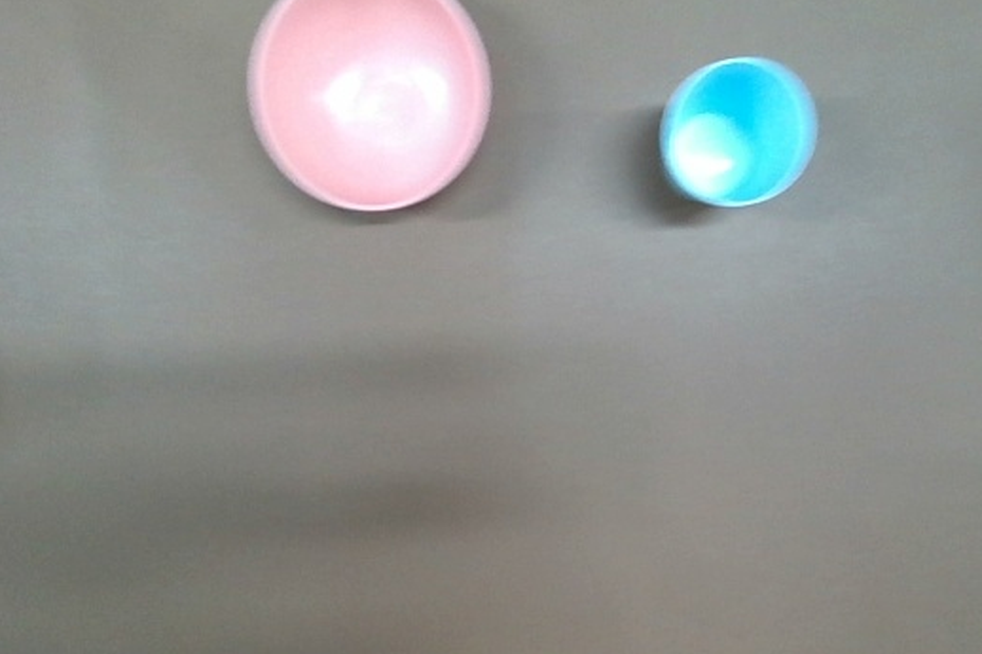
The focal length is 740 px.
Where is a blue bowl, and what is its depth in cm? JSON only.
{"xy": [738, 127], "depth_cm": 45.9}
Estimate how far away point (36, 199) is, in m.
0.49
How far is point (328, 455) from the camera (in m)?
0.51
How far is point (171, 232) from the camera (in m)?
0.49
